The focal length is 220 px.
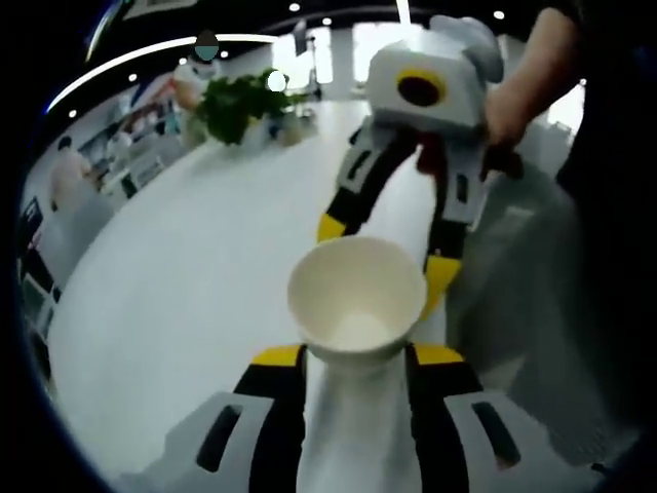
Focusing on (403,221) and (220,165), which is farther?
(220,165)

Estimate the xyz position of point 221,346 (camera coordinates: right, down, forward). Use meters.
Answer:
(-0.143, 0.103, 0.193)

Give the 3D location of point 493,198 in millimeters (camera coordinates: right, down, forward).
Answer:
(174, -66, 221)

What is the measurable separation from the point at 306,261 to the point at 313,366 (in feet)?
0.382

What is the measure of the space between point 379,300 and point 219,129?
2.335ft

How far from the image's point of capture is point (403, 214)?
338 millimetres

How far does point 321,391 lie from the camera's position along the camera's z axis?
166 millimetres

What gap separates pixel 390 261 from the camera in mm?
138

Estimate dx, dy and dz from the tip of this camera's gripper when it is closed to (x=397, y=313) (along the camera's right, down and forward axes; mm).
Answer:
(32, -11, 10)

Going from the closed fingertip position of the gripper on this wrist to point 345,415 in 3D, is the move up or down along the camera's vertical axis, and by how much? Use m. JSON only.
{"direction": "down", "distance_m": 0.089}

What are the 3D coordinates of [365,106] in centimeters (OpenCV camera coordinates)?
(9.8, -97.6, 122.0)

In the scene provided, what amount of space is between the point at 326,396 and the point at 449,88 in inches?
9.40

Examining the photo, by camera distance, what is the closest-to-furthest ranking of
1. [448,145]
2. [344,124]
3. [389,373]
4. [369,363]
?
[369,363], [448,145], [389,373], [344,124]

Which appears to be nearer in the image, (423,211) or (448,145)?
(448,145)

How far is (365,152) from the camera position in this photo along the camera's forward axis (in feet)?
0.478

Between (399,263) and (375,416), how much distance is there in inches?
5.29

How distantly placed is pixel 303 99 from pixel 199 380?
2.659ft

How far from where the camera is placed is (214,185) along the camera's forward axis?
0.478m

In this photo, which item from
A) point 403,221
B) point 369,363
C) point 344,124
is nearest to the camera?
point 369,363

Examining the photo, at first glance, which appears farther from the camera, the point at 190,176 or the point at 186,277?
the point at 190,176

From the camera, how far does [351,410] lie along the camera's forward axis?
0.503 feet

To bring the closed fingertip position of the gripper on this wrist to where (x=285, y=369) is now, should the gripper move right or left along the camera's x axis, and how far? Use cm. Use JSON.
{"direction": "left", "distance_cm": 2.6}

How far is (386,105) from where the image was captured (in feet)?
0.357

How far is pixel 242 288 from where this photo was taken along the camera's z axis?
25.0 centimetres

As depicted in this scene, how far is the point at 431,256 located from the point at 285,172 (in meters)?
0.452

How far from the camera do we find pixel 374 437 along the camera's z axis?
134 millimetres

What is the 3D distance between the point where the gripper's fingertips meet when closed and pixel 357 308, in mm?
24
